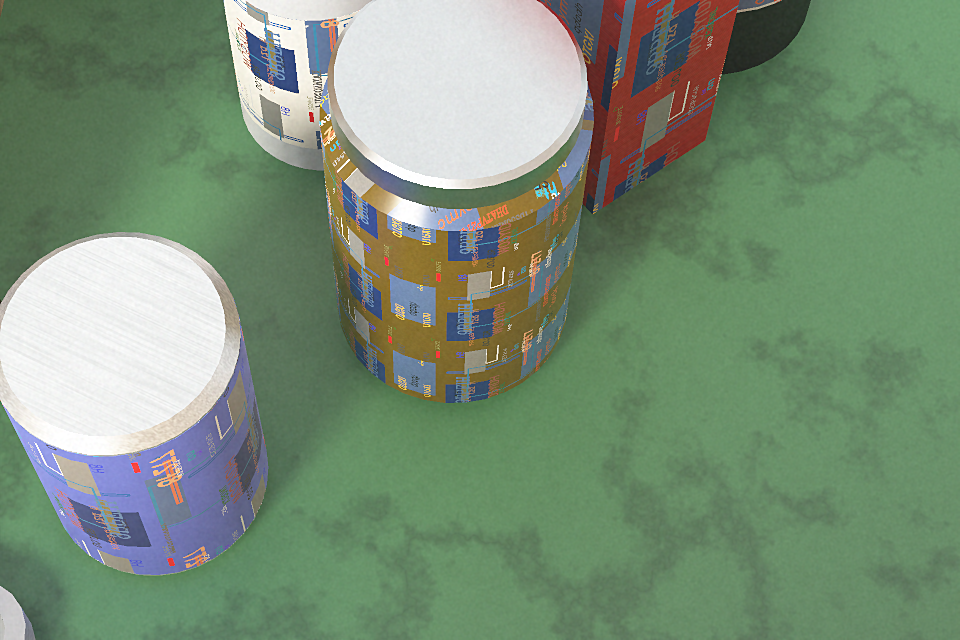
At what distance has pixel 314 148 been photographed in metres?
0.67

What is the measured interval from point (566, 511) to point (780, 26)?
0.697 ft

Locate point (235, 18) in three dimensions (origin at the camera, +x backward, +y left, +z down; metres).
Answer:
(-0.623, 0.085, -0.105)

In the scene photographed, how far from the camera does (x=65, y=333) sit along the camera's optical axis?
0.53m

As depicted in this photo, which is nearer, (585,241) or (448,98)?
(448,98)

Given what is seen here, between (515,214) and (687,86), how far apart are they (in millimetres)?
141

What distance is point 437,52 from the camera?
53.3 centimetres

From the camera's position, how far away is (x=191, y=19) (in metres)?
0.72

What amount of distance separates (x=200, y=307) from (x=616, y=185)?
0.20 metres

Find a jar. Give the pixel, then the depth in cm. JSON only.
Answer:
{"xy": [454, 189], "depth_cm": 51.4}

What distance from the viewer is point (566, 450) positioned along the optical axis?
0.63 meters

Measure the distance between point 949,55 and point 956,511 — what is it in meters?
0.20

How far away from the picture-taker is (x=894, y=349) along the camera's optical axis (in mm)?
654

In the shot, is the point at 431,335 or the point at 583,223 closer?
the point at 431,335

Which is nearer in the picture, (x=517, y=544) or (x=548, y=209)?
(x=548, y=209)

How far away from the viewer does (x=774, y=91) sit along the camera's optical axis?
70.6cm

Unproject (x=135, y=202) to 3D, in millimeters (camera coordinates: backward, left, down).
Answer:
(-676, 130, -44)

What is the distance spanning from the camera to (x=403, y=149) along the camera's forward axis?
51.7 centimetres
